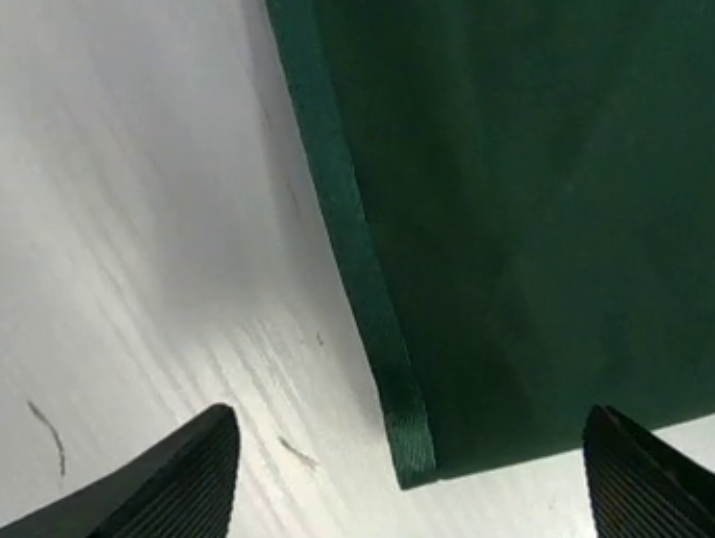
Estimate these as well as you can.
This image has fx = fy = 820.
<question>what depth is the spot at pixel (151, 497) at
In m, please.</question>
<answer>0.101 meters or so.</answer>
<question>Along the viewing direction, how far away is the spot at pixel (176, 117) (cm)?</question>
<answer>Estimated at 16.5 centimeters.</answer>
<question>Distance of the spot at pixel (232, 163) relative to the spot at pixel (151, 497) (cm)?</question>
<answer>It's about 8.4 centimeters.</answer>
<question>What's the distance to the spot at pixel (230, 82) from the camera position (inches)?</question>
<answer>Roughly 6.5 inches from the viewpoint.</answer>
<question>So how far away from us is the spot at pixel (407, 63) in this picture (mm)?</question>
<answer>Approximately 163 millimeters.</answer>
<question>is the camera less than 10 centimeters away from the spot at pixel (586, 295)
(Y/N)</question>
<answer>N</answer>
